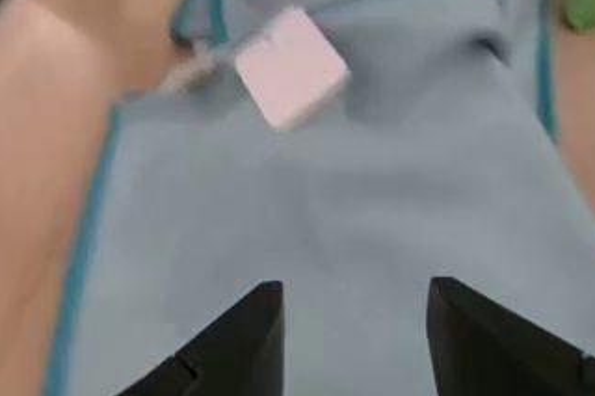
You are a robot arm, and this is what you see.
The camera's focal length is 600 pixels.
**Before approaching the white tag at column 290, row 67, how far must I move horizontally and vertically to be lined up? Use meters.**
0.013 m left and 0.022 m up.

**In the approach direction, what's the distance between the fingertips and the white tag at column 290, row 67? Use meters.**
0.139 m or so.

